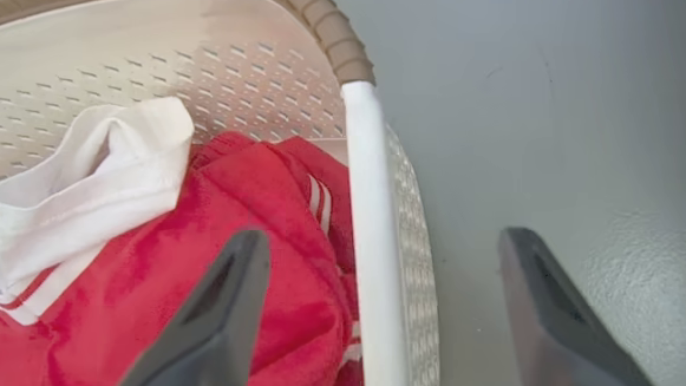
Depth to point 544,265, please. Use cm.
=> 9.0 cm
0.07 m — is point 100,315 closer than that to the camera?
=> no
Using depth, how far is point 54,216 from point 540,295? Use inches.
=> 5.2 in
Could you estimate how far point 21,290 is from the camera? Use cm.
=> 17.2 cm
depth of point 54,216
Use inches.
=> 6.3 in
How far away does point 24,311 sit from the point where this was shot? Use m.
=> 0.175 m
